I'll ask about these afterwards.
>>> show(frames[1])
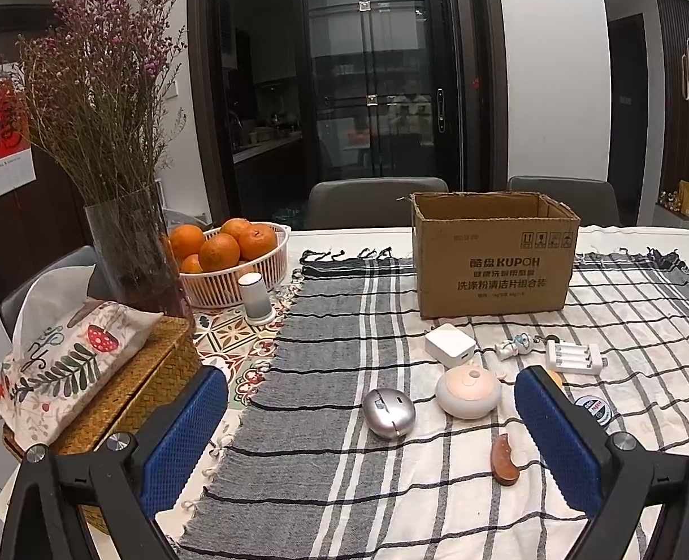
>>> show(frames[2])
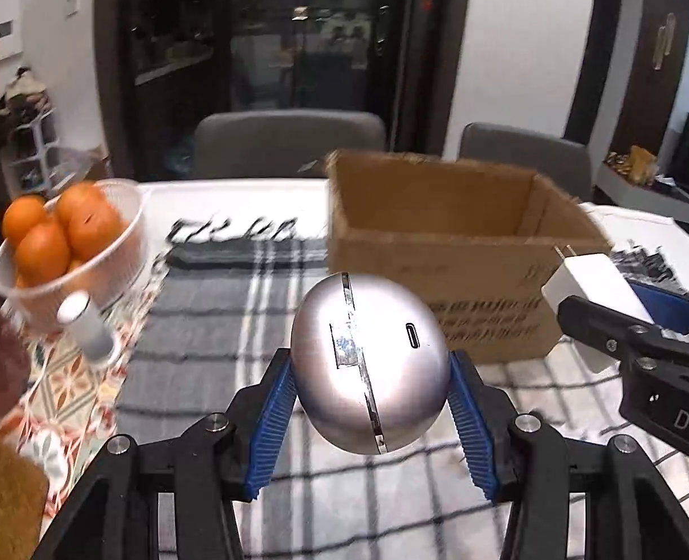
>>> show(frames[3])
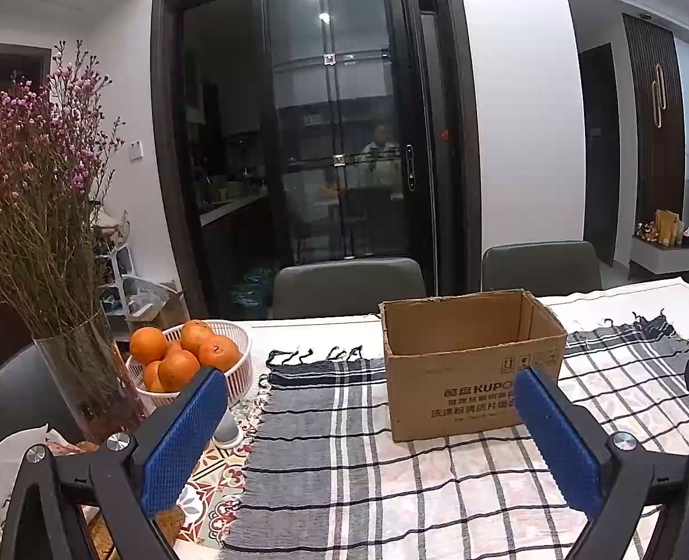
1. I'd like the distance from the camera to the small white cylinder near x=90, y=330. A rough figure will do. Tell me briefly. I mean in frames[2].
Maybe 0.27 metres.
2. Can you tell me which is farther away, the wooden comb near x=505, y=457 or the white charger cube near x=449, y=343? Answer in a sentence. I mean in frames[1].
The white charger cube lies farther out.
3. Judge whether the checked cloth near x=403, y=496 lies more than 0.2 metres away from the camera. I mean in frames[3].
Yes.
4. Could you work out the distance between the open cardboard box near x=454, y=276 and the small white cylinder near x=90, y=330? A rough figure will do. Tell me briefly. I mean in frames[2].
Best guess: 0.33 metres.
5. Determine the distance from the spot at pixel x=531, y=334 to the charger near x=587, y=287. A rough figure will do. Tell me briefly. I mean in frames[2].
Roughly 0.18 metres.
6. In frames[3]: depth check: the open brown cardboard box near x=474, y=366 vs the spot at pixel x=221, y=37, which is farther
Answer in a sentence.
The spot at pixel x=221, y=37 is further away.
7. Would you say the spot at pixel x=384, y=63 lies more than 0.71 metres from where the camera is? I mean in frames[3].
Yes.
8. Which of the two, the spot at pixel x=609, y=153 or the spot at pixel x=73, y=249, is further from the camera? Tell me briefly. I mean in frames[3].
The spot at pixel x=609, y=153, by depth.
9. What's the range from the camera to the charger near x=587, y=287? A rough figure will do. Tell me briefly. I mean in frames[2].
0.13 metres.
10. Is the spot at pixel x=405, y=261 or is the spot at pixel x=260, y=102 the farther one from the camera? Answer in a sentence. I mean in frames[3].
It would be the spot at pixel x=260, y=102.
